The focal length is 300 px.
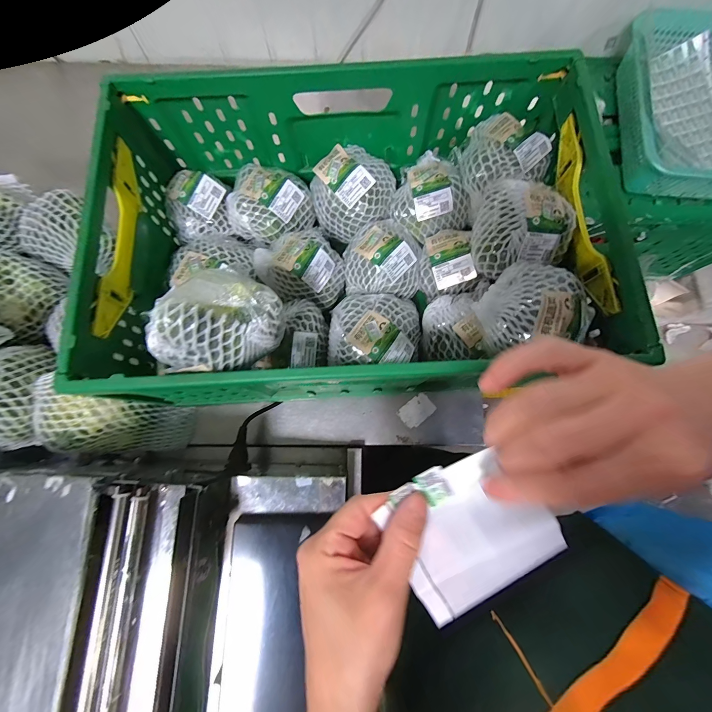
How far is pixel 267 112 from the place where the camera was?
41.5 cm

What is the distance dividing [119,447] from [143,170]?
40.7 centimetres

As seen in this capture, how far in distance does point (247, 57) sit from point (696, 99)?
0.864 metres

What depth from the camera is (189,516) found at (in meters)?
0.322

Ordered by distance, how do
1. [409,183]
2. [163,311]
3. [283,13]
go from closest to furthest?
1. [163,311]
2. [409,183]
3. [283,13]

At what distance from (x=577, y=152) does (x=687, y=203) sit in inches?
15.33

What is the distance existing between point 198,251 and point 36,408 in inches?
11.38

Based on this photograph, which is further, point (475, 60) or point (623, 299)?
point (475, 60)

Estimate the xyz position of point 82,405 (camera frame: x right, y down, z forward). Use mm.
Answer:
(-356, 64, 395)

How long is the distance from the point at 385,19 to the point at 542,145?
0.445m

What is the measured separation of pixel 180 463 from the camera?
0.471 metres

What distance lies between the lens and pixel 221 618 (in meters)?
0.352

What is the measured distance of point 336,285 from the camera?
46.4 centimetres

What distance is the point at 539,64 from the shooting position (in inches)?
14.46

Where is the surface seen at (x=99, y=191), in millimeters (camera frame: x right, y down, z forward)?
(-291, -187, 345)

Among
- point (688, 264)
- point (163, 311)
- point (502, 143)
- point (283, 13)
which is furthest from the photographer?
point (688, 264)

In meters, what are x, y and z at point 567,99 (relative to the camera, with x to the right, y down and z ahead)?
(0.263, -0.319, 0.378)

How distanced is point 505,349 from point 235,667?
475mm

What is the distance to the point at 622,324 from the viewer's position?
0.335 metres

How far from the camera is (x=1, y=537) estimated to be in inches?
12.48

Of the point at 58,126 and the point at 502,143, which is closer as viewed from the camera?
the point at 502,143

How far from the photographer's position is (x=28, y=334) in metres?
0.458

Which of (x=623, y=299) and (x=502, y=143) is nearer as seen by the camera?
(x=623, y=299)
